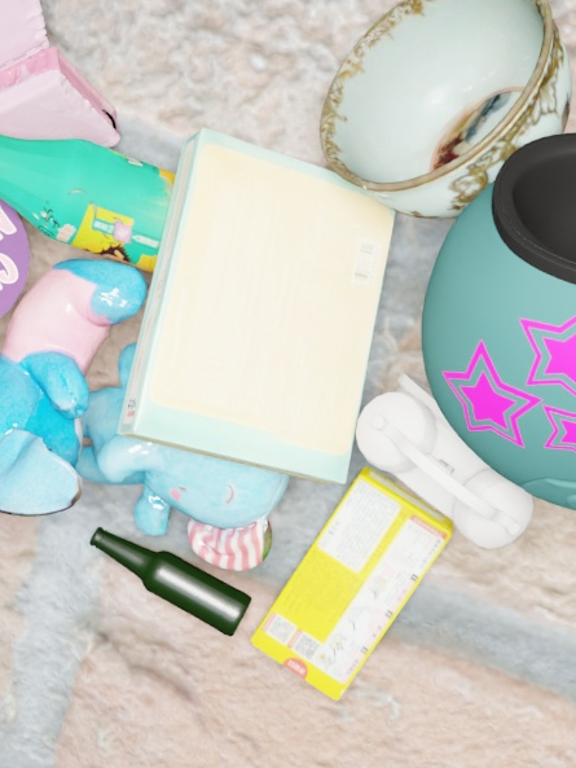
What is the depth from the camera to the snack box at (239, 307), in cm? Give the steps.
Opposite edges: (295, 159), (230, 460)
Actual span parallel to the image plane ~ 19.2 cm
Span in pixels = sqrt((295 - 230)**2 + (460 - 159)**2) = 308 px
Focal length ~ 1190 px
Depth = focal length * actual span / span in pixels = 1190 * 19.2 / 308 = 74.2 cm
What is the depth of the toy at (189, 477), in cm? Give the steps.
Opposite edges: (89, 396), (268, 549)
Actual span parallel to the image plane ~ 16.0 cm
Span in pixels = sqrt((268 - 89)**2 + (549 - 396)**2) = 235 px
Depth = focal length * actual span / span in pixels = 1190 * 16.0 / 235 = 81.0 cm
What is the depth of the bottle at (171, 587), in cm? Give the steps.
Opposite edges: (92, 536), (242, 618)
Actual span parallel to the image plane ~ 12.4 cm
Span in pixels = sqrt((242 - 92)**2 + (618 - 536)**2) = 171 px
Depth = focal length * actual span / span in pixels = 1190 * 12.4 / 171 = 86.3 cm
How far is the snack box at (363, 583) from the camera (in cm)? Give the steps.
Opposite edges: (410, 495), (292, 671)
Actual span parallel to the image plane ~ 14.9 cm
Span in pixels = sqrt((410 - 292)**2 + (671 - 495)**2) = 212 px
Depth = focal length * actual span / span in pixels = 1190 * 14.9 / 212 = 83.6 cm
